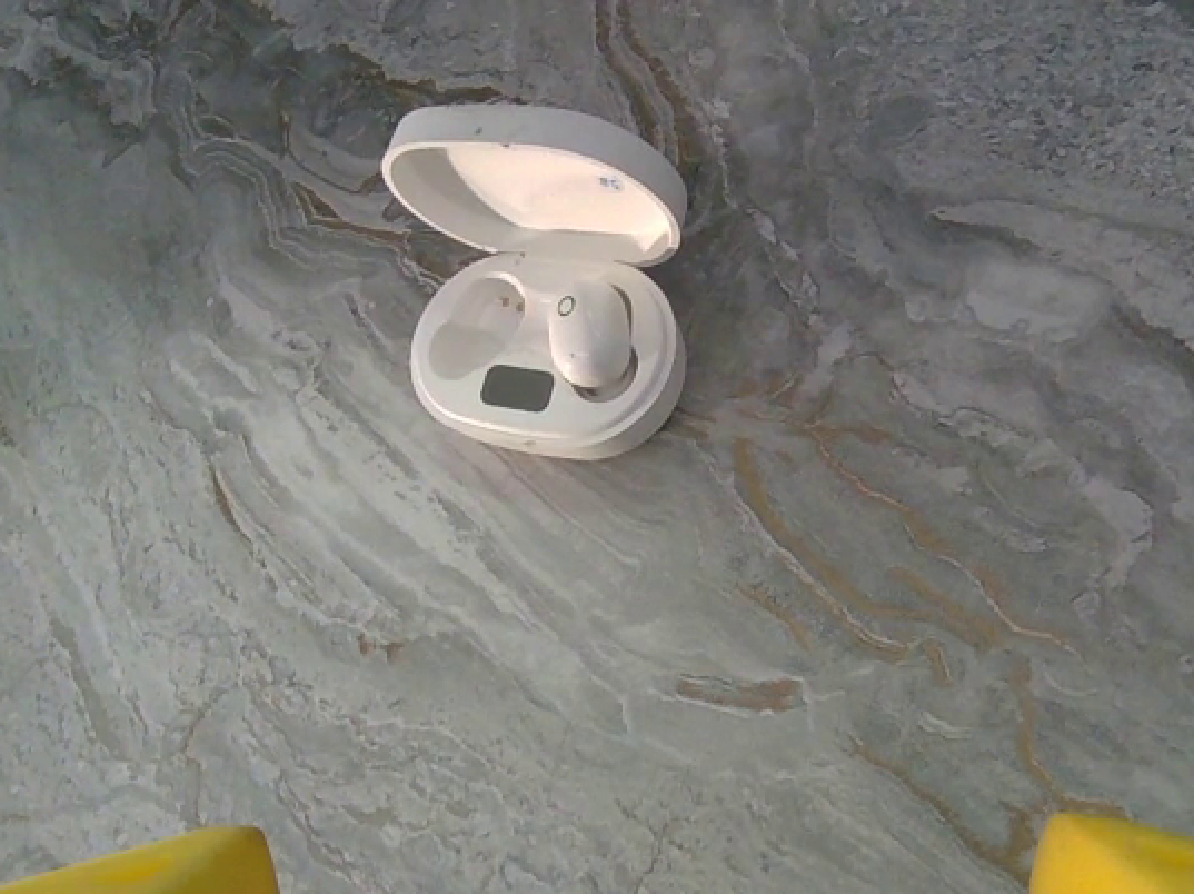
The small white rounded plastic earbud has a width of 0.6 inches.
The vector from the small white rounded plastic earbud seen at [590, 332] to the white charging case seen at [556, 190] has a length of 1.1 inches.
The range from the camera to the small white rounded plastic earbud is 6.4 inches.
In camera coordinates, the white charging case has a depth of 6.4 inches.
